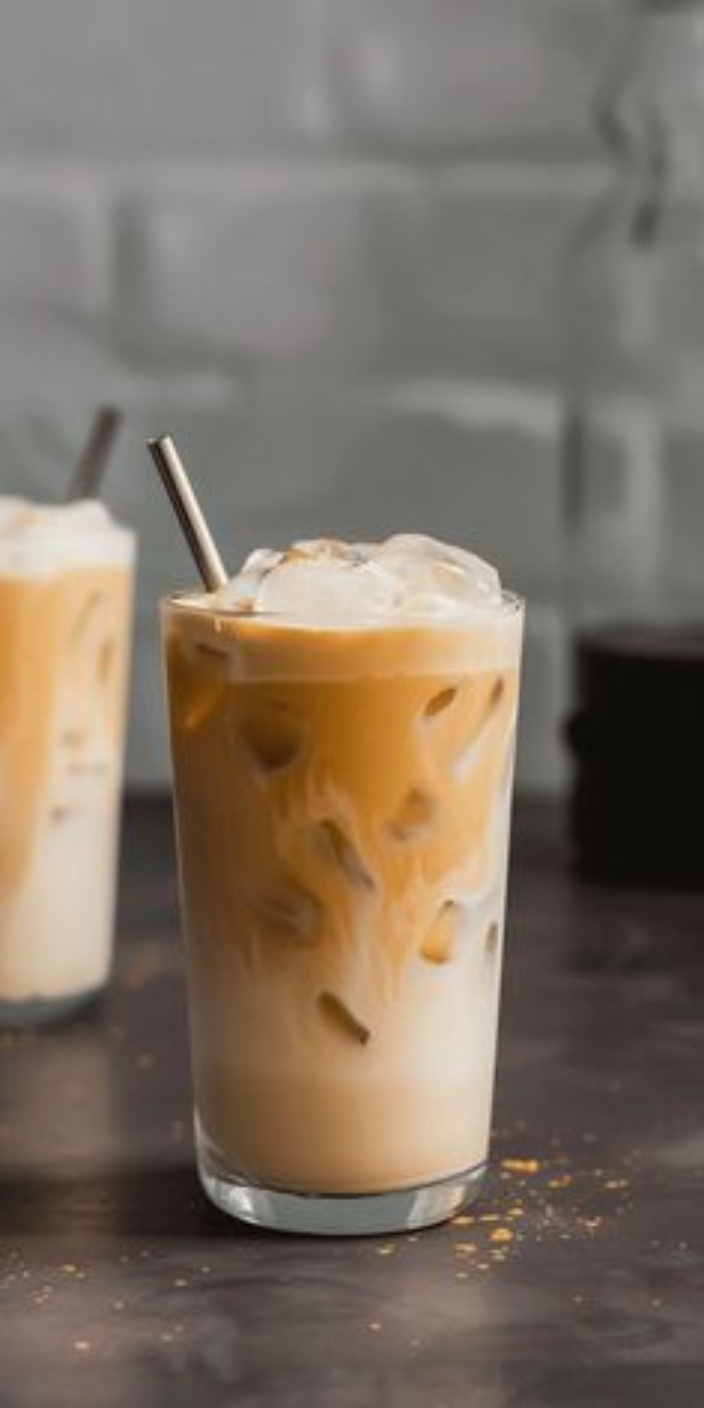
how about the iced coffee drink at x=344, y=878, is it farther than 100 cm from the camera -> No.
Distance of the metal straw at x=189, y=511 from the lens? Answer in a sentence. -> It's roughly 86.4 cm from the lens.
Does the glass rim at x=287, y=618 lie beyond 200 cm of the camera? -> No.
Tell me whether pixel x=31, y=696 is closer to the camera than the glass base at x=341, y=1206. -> No.
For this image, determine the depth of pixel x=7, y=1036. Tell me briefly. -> Approximately 102.9 cm.
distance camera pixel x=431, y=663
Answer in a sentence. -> I'd estimate 83.9 cm.
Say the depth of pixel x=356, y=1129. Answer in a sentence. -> Its depth is about 85.9 cm.
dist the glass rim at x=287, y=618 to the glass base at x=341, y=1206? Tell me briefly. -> Estimated: 13.7 cm.
